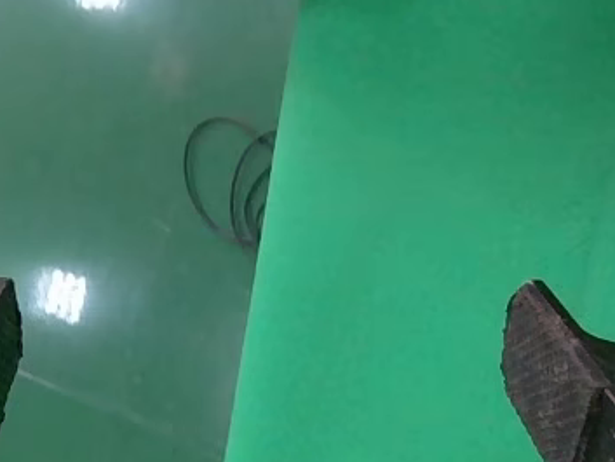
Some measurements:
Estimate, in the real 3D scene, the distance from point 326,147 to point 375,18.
approx. 0.057 metres

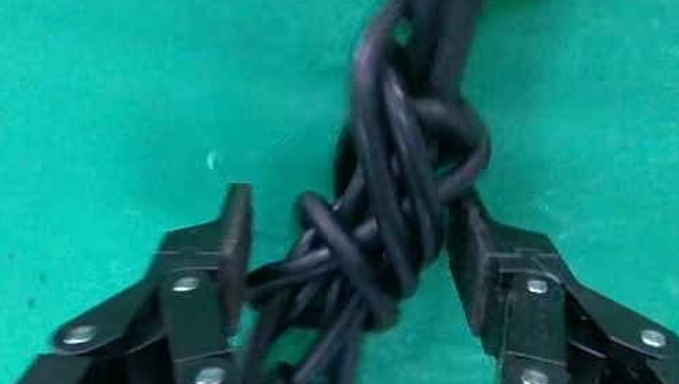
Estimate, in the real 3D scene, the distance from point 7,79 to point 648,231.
approx. 0.180 metres

